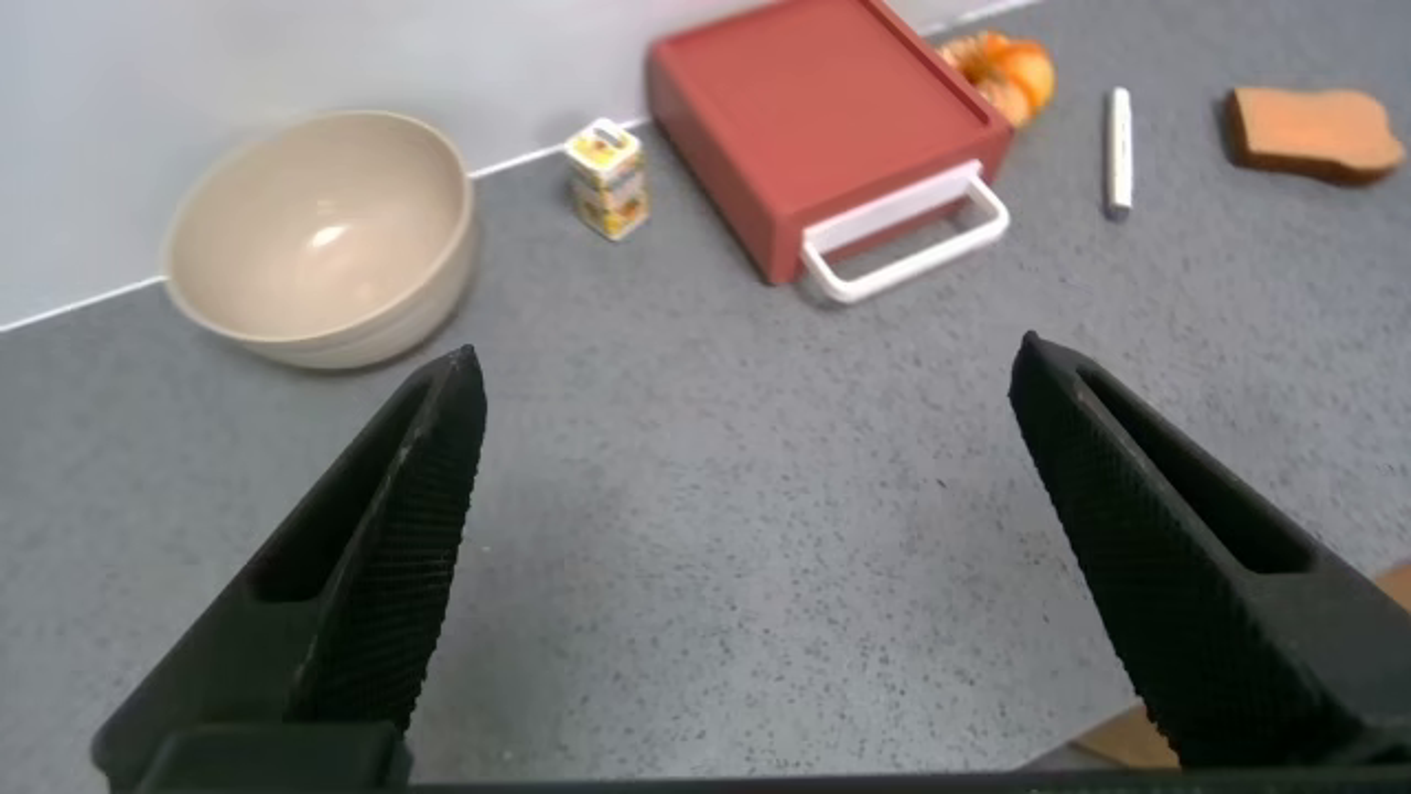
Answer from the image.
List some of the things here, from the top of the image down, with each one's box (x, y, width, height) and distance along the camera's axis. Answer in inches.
1. red drawer box: [648, 0, 364, 302]; 20.5 in
2. orange pumpkin: [937, 31, 119, 97]; 23.0 in
3. brown sponge: [1226, 86, 178, 99]; 22.4 in
4. white marker: [1107, 86, 26, 135]; 23.9 in
5. beige bowl: [163, 112, 311, 256]; 21.4 in
6. small juice carton: [564, 119, 84, 121]; 20.1 in

